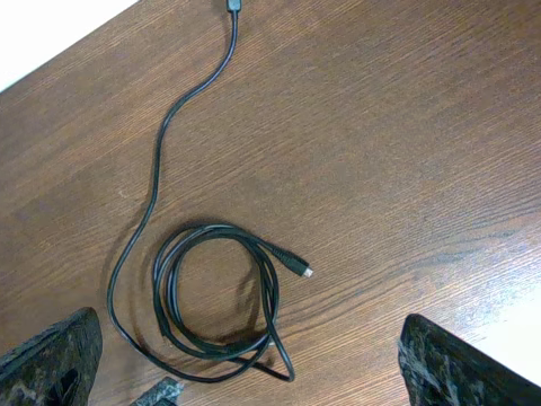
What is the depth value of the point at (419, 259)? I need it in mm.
361 millimeters

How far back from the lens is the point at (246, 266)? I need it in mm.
385 millimeters

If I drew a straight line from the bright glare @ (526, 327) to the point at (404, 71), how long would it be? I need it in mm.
268 millimeters

